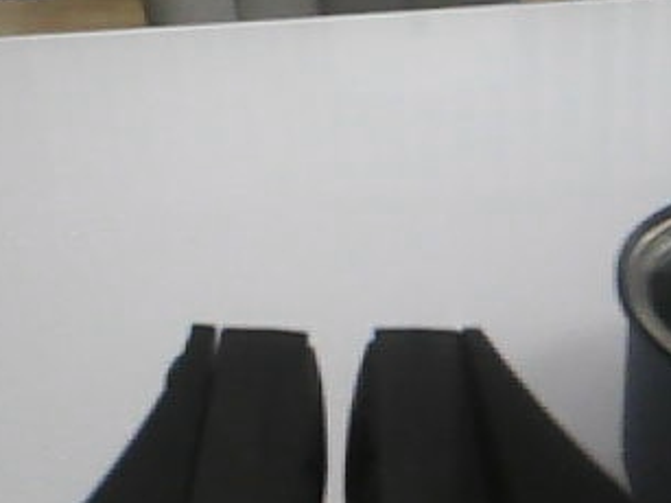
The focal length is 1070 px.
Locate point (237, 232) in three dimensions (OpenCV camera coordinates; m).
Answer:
(-0.054, -0.010, 0.587)

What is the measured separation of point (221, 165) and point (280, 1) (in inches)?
27.28

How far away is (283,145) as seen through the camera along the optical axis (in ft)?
2.241

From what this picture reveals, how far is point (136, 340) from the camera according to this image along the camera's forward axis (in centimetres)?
50.6

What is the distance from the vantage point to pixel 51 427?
0.455 meters

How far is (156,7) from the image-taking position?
3.993 feet

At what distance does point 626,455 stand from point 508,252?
17.8 cm

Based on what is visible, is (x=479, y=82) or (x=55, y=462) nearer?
(x=55, y=462)

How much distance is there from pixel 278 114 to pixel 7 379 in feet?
0.988

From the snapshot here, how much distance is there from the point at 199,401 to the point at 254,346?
0.42 inches

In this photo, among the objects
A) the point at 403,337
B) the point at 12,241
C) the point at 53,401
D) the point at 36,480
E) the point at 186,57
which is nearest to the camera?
the point at 403,337

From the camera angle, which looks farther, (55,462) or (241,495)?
(55,462)

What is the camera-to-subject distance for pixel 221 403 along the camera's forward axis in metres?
0.103

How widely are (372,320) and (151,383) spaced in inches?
4.18

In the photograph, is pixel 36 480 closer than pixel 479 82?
Yes

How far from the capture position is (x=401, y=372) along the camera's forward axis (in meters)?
0.112

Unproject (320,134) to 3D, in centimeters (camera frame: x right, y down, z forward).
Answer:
(-1.0, -7.6, 69.4)

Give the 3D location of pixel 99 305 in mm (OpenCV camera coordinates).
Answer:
(-116, 26, 532)

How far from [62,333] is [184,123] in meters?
0.242

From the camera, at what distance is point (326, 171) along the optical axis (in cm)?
64.7

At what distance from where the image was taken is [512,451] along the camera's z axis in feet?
0.315

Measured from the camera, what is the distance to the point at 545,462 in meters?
0.095

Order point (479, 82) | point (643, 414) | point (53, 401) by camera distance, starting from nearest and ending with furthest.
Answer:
point (643, 414)
point (53, 401)
point (479, 82)
